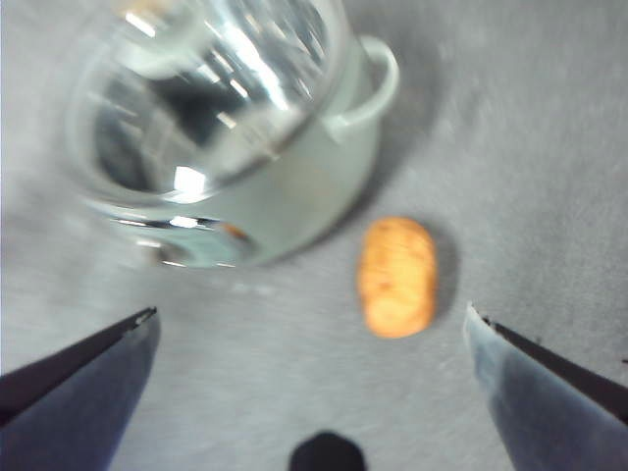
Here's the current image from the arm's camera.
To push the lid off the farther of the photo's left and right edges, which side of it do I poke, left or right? left
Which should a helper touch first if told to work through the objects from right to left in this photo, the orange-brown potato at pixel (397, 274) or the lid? the orange-brown potato
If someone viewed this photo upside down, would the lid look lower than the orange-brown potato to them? yes
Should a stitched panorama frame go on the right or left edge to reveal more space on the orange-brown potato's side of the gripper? right
